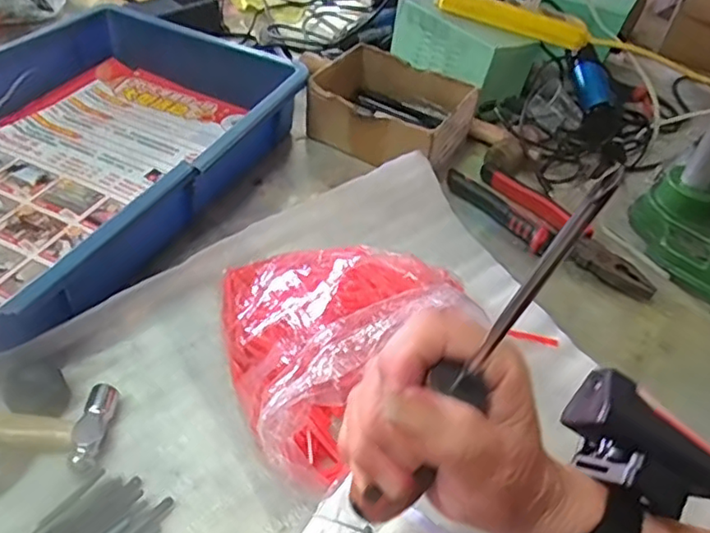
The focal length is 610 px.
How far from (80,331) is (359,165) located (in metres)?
0.34

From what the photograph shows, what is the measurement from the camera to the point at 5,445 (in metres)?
0.40

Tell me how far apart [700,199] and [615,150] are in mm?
131

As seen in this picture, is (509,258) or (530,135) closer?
(509,258)

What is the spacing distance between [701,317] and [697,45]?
0.65 m

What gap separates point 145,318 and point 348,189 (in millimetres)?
229

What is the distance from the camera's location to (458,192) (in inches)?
25.00

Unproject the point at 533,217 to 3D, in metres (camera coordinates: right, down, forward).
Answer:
(0.187, -0.051, 0.639)

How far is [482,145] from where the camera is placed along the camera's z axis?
2.368ft

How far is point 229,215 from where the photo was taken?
604mm

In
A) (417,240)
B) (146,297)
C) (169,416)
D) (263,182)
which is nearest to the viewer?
(169,416)

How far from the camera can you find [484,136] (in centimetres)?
71.8

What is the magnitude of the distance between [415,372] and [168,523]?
0.25m

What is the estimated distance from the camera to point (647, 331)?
0.54 m

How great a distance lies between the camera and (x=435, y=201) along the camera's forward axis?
0.60 metres

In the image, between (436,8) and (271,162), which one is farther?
(436,8)

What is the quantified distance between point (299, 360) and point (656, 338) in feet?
1.12

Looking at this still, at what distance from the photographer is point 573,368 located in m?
0.50

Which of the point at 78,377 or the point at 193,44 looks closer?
the point at 78,377

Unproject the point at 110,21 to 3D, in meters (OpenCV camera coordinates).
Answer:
(-0.295, -0.295, 0.740)

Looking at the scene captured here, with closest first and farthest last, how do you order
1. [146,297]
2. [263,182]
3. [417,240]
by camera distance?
[146,297], [417,240], [263,182]

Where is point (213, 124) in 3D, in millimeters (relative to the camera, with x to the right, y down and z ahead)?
(-162, -162, 699)

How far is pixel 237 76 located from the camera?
717mm
